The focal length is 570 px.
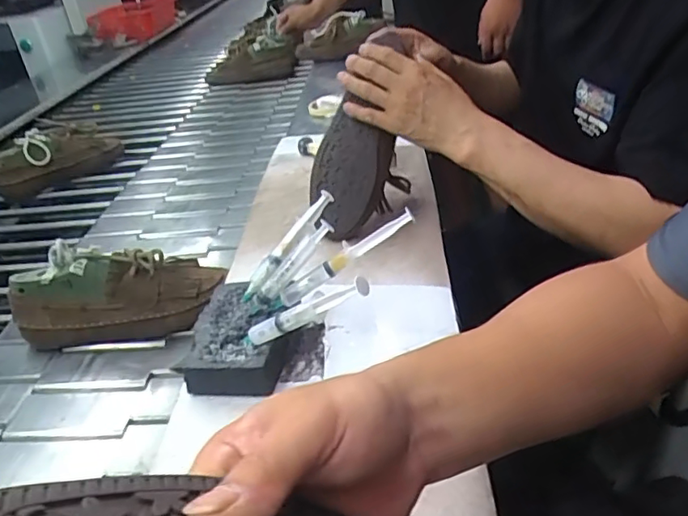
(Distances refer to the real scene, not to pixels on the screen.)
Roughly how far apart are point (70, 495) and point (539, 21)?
81.1 cm

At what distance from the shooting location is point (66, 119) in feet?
5.372

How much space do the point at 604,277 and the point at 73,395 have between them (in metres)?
0.527

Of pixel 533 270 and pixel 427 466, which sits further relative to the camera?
pixel 533 270

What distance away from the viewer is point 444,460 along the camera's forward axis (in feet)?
0.943

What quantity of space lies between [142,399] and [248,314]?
0.507 ft

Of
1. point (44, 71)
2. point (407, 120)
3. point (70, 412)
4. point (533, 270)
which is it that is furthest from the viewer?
point (44, 71)

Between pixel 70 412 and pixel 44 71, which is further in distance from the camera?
pixel 44 71

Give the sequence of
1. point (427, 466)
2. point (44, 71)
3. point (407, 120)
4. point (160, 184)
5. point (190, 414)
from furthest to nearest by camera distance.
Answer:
1. point (44, 71)
2. point (160, 184)
3. point (407, 120)
4. point (190, 414)
5. point (427, 466)

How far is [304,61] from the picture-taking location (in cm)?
165.2

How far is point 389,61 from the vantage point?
0.643m

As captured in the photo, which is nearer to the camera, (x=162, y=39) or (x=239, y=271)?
(x=239, y=271)

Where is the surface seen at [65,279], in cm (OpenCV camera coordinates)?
(-31.2, 2.4, 63.8)

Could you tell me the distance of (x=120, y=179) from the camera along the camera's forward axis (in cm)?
111.9

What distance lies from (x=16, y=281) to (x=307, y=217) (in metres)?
0.346

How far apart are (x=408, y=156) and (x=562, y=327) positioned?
544 mm

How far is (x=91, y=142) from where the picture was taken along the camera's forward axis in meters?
1.184

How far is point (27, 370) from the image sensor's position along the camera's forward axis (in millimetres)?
645

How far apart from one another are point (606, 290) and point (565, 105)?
433 millimetres

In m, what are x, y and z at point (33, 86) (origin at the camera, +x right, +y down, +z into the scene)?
(-1.116, -0.616, 2.043)

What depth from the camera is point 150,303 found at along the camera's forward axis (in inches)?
25.37

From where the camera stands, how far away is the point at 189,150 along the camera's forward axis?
1.222m

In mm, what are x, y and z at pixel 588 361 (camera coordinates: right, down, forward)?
(147, 62, 341)
